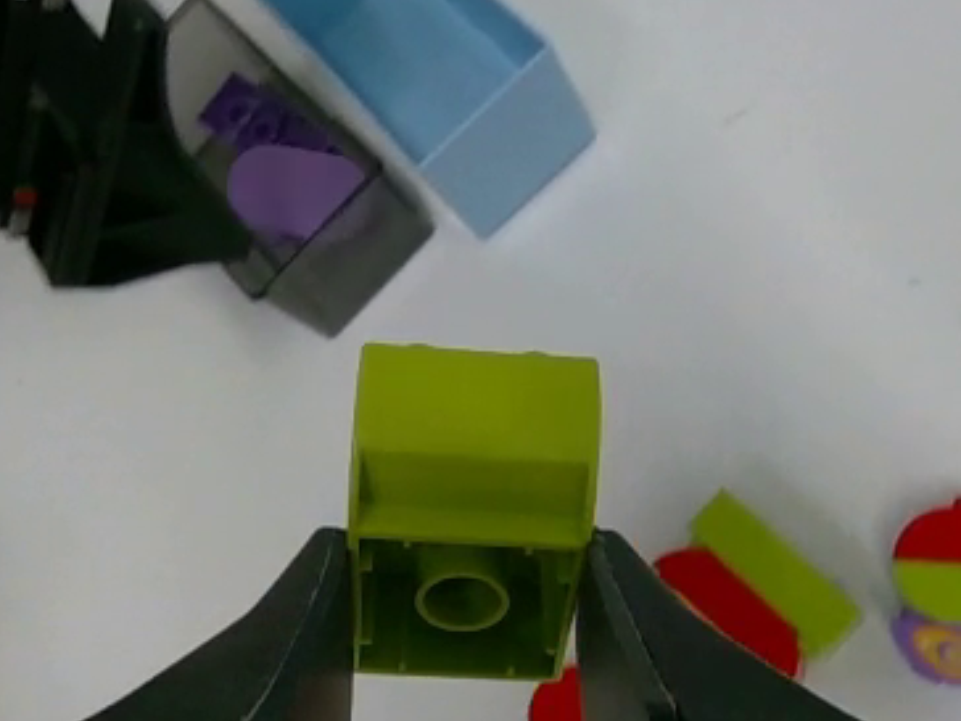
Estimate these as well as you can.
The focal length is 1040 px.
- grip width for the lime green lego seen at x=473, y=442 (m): 0.031
